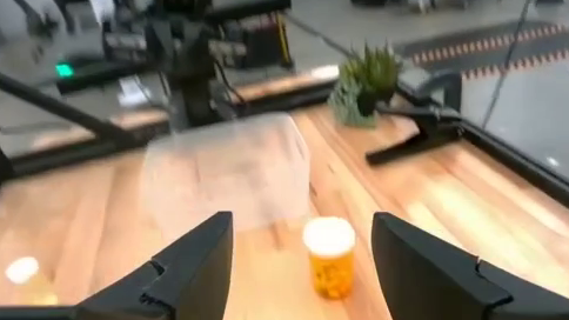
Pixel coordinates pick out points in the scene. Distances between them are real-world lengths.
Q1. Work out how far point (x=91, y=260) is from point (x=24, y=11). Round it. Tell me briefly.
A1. Around 483 cm.

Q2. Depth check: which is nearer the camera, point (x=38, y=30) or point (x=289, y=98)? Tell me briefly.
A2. That's point (x=289, y=98).

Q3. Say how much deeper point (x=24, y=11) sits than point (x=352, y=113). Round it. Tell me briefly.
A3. 345 cm more distance.

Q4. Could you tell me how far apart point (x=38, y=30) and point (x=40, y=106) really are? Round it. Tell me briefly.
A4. roughly 456 cm

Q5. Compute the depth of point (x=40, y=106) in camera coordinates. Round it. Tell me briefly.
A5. Close to 61 cm.

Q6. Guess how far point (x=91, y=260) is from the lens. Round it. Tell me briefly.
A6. Roughly 45 cm.

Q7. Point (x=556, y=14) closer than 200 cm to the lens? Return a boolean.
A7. false

